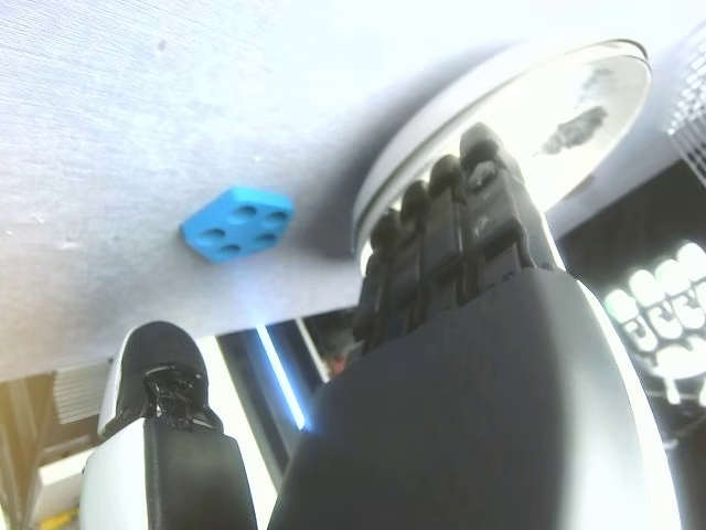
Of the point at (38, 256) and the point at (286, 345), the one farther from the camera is the point at (286, 345).
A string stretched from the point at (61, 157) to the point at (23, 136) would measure 1.1 cm.
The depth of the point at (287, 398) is 58.3 cm.
